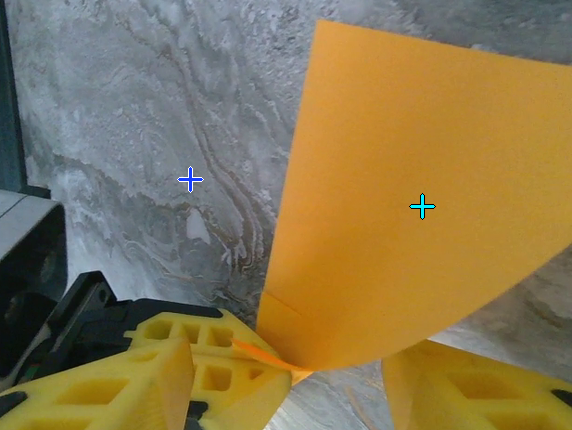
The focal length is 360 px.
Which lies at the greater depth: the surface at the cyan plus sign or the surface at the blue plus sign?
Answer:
surface at the blue plus sign
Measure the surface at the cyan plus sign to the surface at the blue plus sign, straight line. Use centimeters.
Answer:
12.5
